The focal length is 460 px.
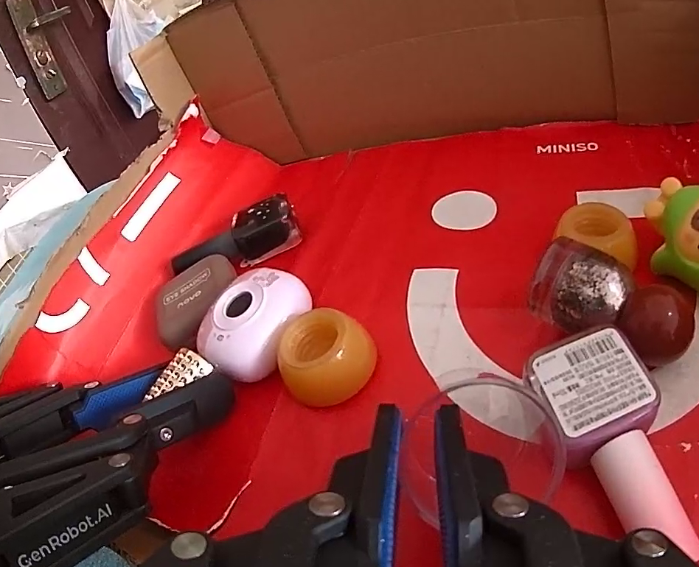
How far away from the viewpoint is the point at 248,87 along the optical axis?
0.290 m

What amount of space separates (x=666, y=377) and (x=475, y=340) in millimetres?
71

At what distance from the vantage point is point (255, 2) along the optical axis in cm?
24.0

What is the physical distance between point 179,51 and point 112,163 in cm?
74.2

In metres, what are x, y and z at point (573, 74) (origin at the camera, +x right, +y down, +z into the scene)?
(0.120, -0.119, 0.210)

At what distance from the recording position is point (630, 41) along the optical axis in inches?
7.10

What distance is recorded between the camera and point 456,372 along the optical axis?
0.153 metres

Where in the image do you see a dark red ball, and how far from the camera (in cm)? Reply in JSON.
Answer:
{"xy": [657, 324], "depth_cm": 11.2}

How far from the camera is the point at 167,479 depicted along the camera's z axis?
0.165 meters

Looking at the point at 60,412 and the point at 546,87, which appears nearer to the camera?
the point at 60,412

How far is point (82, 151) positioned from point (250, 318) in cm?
88.7

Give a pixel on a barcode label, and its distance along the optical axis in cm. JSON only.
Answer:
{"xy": [594, 383], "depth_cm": 11.0}

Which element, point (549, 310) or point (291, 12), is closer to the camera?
point (549, 310)

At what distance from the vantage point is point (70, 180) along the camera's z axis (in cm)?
73.3

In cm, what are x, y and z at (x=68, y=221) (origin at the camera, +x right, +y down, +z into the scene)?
(-37.3, -8.4, 51.0)

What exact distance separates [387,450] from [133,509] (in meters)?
0.072

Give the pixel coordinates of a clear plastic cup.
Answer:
(491, 442)

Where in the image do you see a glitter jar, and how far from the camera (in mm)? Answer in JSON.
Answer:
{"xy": [576, 291], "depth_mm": 130}

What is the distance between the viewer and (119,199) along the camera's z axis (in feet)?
0.845

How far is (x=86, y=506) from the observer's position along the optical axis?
3.55 inches
